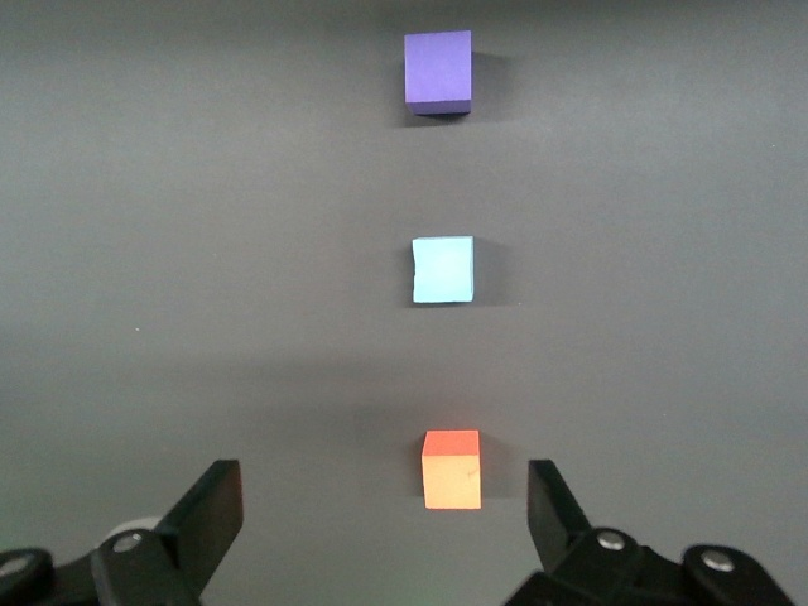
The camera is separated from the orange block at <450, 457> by 51.8 cm.
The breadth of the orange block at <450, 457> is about 5.9 cm.
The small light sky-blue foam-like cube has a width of 5.7 cm.
